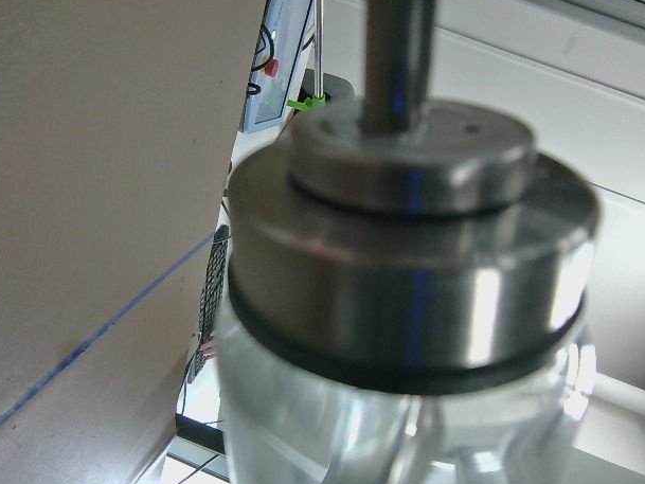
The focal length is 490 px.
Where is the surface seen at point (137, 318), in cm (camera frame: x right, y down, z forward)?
(-19.7, 8.1, 52.1)

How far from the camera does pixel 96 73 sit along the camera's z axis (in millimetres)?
310

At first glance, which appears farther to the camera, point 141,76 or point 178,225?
point 178,225

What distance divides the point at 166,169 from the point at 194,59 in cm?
10.2

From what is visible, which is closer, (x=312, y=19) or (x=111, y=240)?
(x=111, y=240)

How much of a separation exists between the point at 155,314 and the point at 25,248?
27.3 cm

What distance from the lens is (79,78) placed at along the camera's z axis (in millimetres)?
296

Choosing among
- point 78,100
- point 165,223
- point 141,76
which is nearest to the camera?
point 78,100

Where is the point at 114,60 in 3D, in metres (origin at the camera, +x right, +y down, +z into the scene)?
(-0.136, -0.119, 0.322)

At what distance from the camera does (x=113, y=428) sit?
58.1cm

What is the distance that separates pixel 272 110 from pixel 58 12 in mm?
732

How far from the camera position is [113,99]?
1.105ft

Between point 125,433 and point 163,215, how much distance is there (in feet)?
1.041

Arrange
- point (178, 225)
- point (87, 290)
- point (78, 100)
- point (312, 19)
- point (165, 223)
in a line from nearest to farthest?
point (78, 100) < point (87, 290) < point (165, 223) < point (178, 225) < point (312, 19)

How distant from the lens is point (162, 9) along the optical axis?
0.352 m

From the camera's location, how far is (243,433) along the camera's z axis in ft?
0.918

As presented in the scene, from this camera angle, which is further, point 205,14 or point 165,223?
point 165,223

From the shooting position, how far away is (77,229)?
1.161 feet

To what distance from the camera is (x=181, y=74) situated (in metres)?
0.414

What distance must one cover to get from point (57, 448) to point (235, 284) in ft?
0.924

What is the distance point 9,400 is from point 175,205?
0.228m

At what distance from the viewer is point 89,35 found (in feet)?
0.948

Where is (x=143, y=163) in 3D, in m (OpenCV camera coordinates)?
(-0.149, -0.065, 0.409)
